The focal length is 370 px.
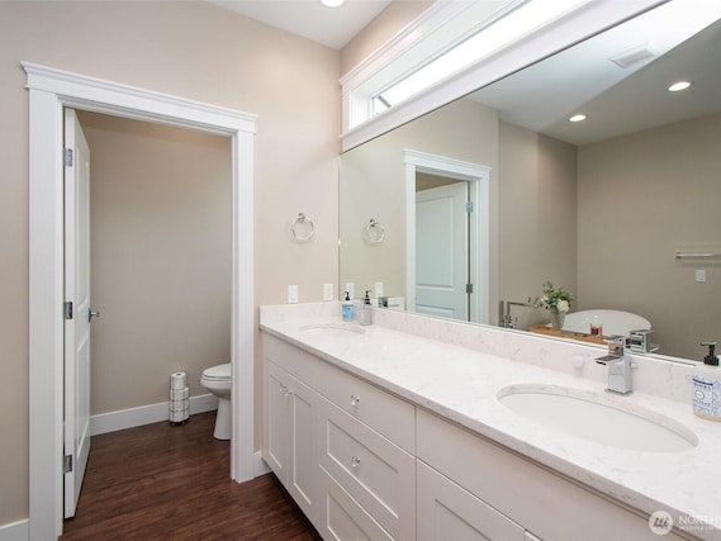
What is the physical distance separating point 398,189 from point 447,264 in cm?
60

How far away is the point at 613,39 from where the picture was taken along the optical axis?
3.93 feet

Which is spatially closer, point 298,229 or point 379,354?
point 379,354

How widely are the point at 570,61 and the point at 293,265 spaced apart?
173 cm

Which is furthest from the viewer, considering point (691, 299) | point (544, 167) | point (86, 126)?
point (86, 126)

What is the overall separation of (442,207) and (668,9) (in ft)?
3.56

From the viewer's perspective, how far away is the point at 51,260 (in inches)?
67.0

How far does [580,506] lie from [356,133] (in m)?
2.18

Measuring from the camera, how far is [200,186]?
3183 mm

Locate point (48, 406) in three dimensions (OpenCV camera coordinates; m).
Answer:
(-1.43, 0.62, 1.70)

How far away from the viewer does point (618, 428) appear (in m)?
1.02

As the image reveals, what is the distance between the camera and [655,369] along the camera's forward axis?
106 cm

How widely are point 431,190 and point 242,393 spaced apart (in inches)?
63.1

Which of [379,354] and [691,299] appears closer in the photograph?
[691,299]

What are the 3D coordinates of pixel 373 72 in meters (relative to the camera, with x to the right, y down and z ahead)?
(0.08, -1.18, 2.21)

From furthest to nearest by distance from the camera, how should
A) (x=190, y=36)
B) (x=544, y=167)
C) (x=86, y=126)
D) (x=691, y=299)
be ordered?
(x=86, y=126) → (x=190, y=36) → (x=544, y=167) → (x=691, y=299)

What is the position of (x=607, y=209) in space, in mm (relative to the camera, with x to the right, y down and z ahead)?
(835, -206, 1251)

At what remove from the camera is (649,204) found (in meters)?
1.14

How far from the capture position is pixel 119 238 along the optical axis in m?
2.85

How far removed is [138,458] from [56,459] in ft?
2.57

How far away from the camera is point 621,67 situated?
3.95 ft

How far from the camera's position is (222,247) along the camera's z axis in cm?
329

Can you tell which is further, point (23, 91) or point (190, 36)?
point (190, 36)
